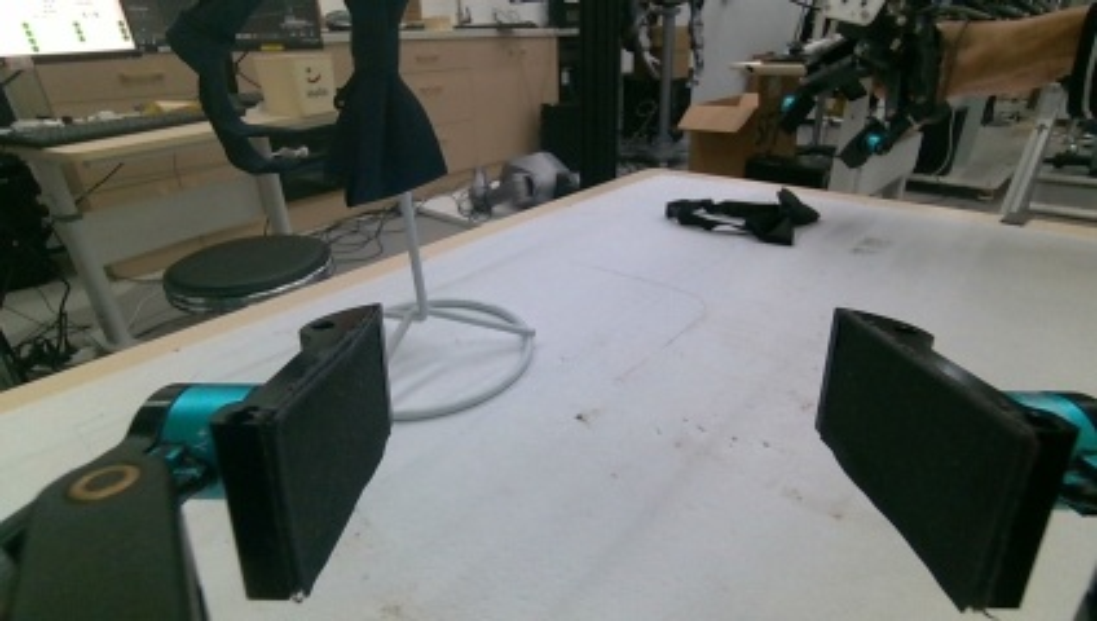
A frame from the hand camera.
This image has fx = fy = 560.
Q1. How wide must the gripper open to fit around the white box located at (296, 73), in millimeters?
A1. 180 millimeters.

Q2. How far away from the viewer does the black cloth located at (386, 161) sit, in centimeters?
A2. 22.8 centimeters.

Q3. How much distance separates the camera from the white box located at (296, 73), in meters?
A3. 1.416 meters.

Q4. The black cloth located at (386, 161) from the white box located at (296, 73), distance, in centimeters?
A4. 142.6 centimeters.

